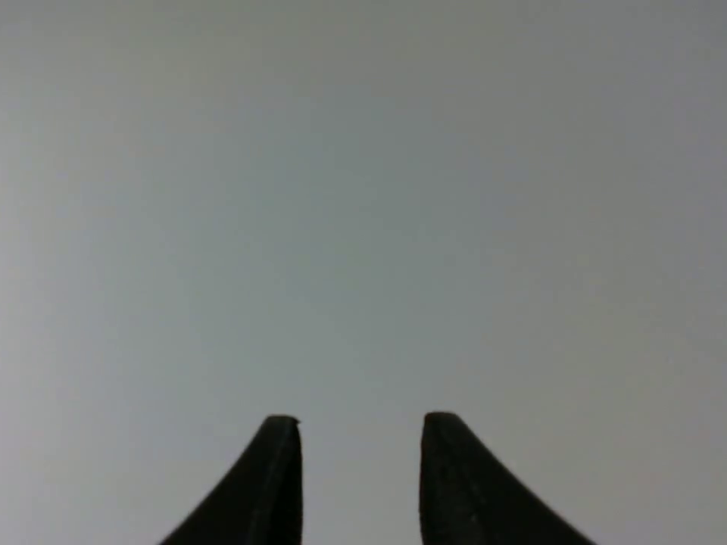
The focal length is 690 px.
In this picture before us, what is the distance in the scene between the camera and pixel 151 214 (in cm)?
36.3

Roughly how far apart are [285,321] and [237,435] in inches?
2.49

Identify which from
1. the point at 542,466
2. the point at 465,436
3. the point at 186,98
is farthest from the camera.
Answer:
the point at 186,98

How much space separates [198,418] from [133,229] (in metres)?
0.106

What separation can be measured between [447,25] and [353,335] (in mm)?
173

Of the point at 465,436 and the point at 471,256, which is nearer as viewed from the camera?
the point at 465,436

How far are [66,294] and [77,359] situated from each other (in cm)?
3.6

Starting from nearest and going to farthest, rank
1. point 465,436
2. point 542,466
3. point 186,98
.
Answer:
point 465,436 → point 542,466 → point 186,98

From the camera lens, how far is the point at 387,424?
34.7 cm

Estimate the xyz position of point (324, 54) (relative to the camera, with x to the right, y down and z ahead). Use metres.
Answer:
(-0.021, -0.117, 0.372)

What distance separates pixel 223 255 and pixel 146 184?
57 mm

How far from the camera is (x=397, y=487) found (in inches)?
13.53

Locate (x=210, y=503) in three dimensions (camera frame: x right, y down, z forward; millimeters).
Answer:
(-19, 29, 85)

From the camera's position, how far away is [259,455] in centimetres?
9.8

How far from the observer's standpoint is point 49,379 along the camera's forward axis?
0.355 m

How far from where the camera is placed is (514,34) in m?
0.371

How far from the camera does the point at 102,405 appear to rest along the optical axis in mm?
353

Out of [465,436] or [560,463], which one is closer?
[465,436]

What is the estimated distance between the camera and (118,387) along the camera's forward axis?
1.159 feet

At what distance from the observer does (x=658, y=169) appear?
36.0 cm

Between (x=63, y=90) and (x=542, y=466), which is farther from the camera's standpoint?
(x=63, y=90)

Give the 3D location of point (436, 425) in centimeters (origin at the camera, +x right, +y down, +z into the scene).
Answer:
(1.2, 2.4, 11.0)

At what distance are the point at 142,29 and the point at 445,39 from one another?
16.5 centimetres
